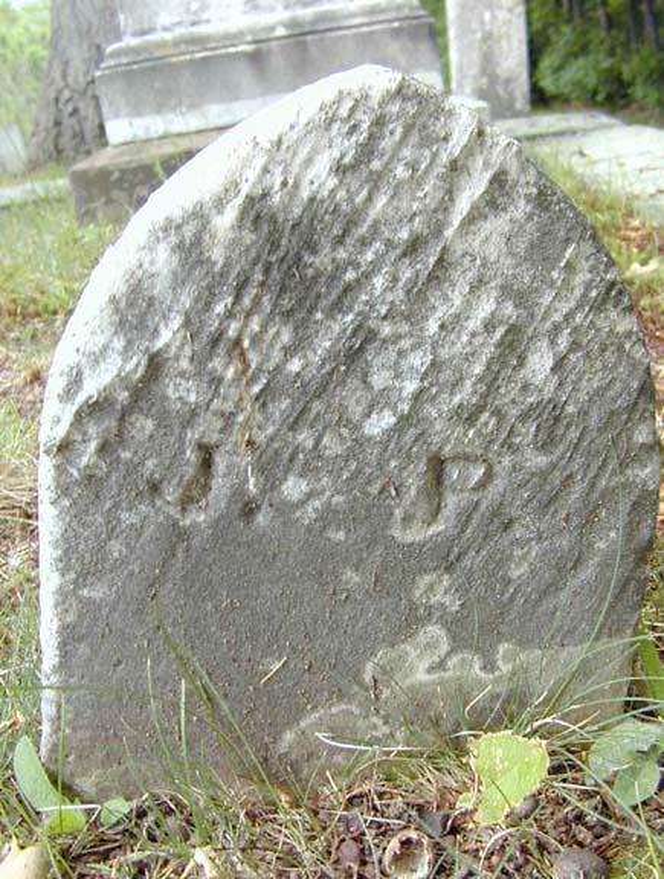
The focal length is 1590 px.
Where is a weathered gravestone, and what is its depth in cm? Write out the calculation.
Pixel: (339, 446)
Opposite edges: (119, 788), (510, 141)
Span in pixels = √((510 - 119)² + (788 - 141)²) = 756 px
Real span ≈ 35.8 cm
Depth = focal length · real span / span in pixels = 1590 · 35.8 / 756 = 75.3 cm
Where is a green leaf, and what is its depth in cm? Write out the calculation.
Pixel: (507, 772)
Opposite edges: (486, 823), (521, 736)
Span in pixels = √((521 - 486)² + (823 - 736)²) = 94 px
Real span ≈ 4.4 cm
Depth = focal length · real span / span in pixels = 1590 · 4.4 / 94 = 74.4 cm
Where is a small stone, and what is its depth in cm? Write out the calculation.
Pixel: (579, 864)
Opposite edges: (551, 862), (608, 867)
Span in pixels = √((608 - 551)² + (867 - 862)²) = 57 px
Real span ≈ 2.6 cm
Depth = focal length · real span / span in pixels = 1590 · 2.6 / 57 = 72.5 cm
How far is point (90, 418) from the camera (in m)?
0.725
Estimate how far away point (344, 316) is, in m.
0.731
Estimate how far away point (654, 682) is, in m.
0.811
